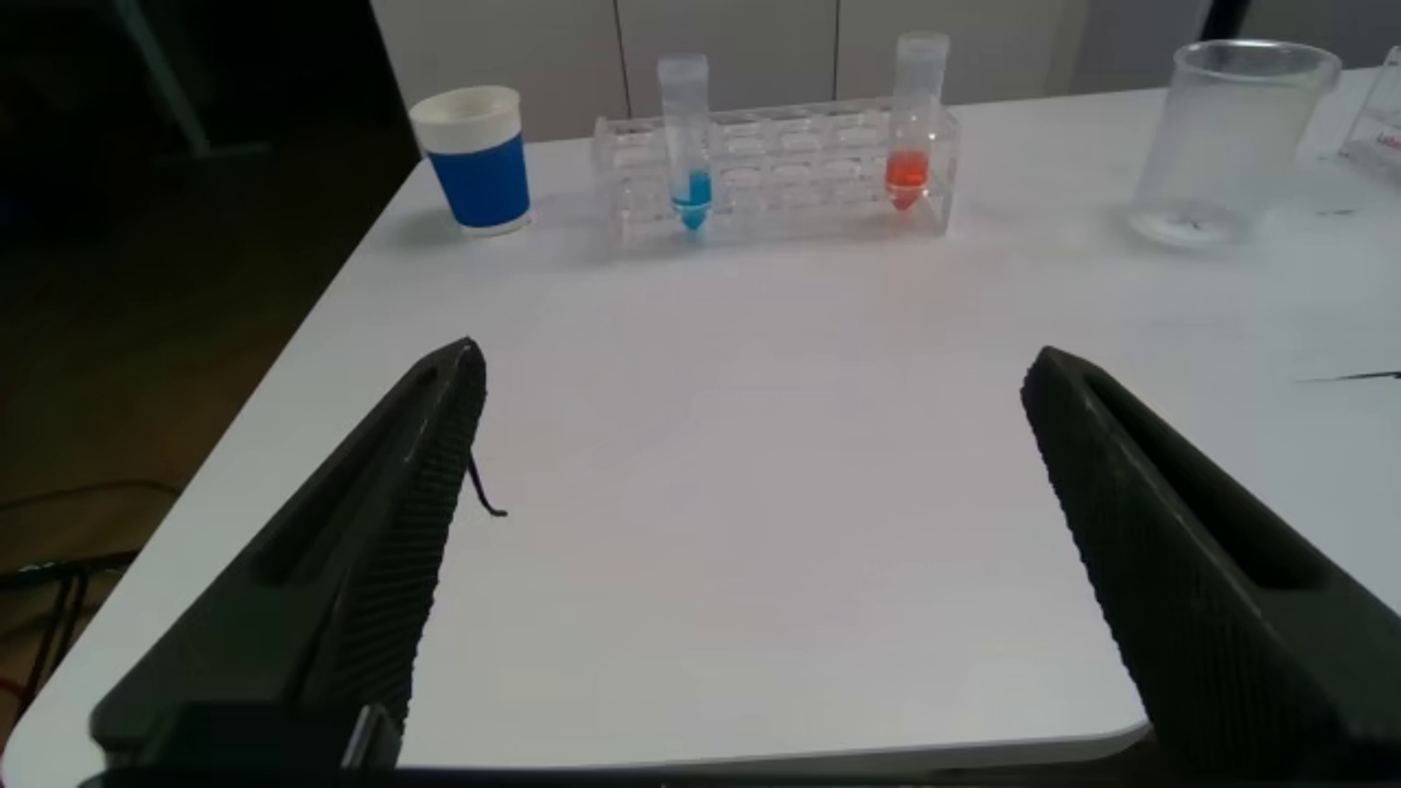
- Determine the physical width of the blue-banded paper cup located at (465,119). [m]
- roughly 0.062 metres
